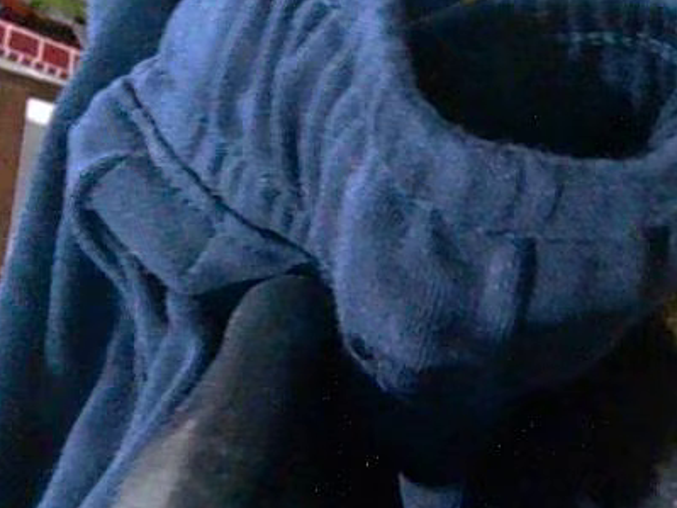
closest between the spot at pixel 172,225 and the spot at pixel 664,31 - The spot at pixel 664,31
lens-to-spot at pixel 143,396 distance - 0.106 meters
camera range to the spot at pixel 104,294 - 0.121 meters
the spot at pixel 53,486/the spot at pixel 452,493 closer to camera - The spot at pixel 452,493
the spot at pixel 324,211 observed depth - 0.079 meters
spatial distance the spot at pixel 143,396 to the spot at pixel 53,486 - 0.021 meters
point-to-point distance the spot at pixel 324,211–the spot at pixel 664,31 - 0.040 meters
